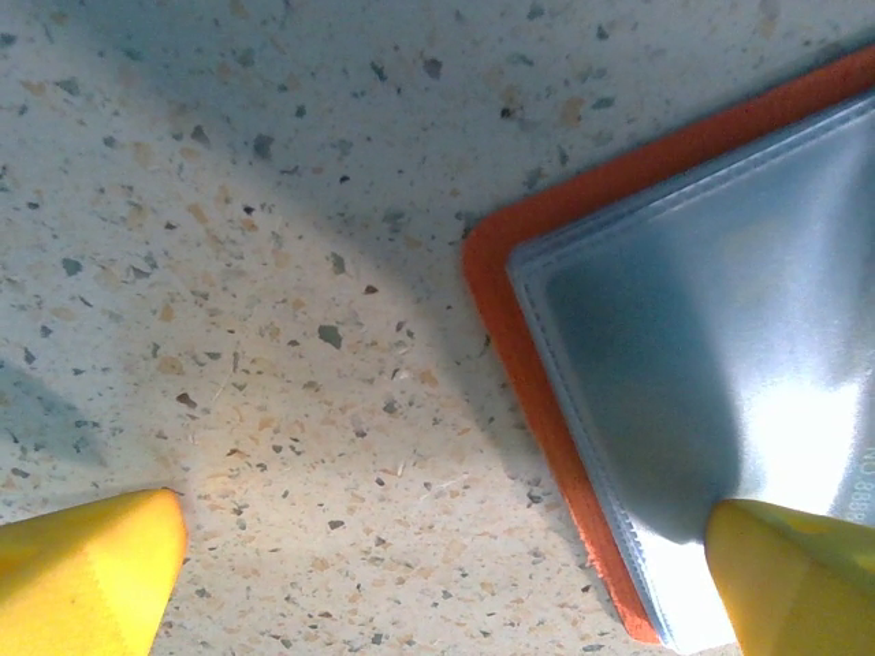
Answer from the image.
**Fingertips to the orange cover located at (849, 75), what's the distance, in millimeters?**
The fingertips are 87mm from the orange cover located at (849, 75).

